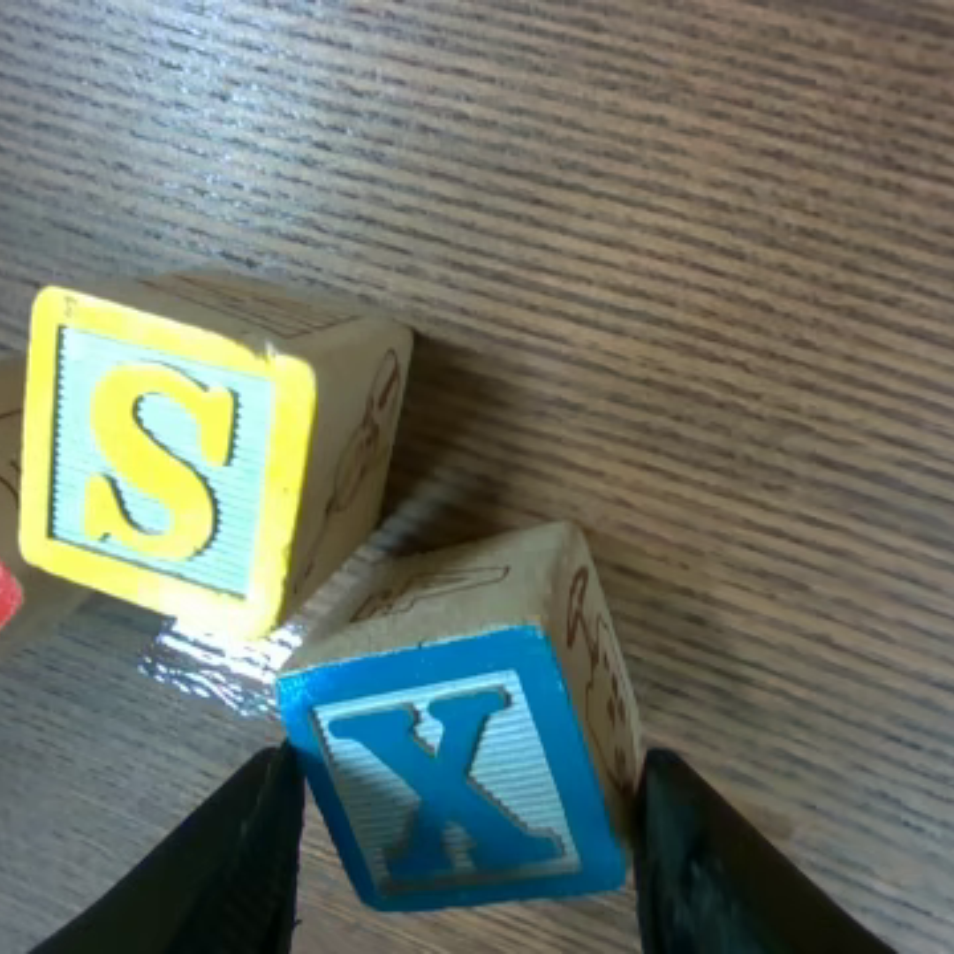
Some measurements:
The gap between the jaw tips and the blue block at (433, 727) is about 0.6 inches.
